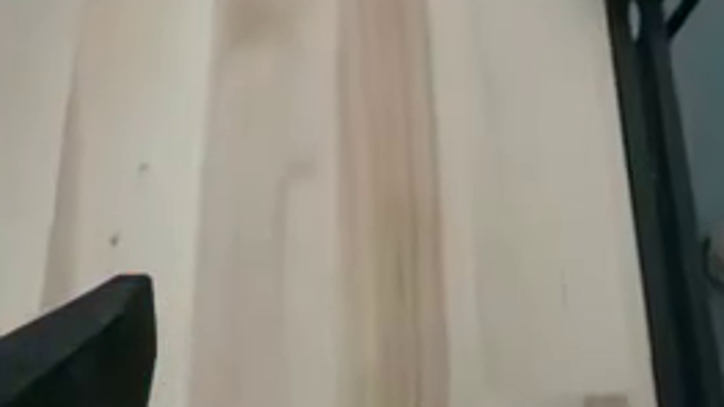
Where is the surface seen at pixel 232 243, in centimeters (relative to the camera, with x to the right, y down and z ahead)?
(-4.1, 1.2, 28.6)

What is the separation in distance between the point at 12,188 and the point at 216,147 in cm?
6.7

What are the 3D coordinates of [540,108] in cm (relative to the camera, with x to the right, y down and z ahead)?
(6.2, -3.3, 30.7)

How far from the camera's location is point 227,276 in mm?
283

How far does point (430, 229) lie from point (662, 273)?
0.248 feet

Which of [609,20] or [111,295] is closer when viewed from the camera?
[111,295]

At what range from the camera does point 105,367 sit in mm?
91

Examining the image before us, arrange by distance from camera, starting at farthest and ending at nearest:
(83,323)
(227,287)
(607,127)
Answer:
(607,127) → (227,287) → (83,323)

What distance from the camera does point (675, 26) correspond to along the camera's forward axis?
0.340 metres

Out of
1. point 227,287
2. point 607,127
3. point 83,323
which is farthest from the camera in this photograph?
point 607,127

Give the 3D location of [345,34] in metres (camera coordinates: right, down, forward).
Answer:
(-0.006, -0.060, 0.313)

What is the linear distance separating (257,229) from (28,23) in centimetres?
11.2

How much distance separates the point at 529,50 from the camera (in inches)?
12.37

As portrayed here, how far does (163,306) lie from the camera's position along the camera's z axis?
27.8 cm

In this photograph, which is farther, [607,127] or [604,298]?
[607,127]

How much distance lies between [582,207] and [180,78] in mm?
142

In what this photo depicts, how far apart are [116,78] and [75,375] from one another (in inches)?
9.22

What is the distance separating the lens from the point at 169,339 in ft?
0.902

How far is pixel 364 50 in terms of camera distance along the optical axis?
31.1 cm

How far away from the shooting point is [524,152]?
30.1 centimetres

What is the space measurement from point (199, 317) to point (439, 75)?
0.115 m

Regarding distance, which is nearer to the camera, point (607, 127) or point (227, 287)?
point (227, 287)

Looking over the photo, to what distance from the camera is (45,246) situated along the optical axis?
0.929 feet
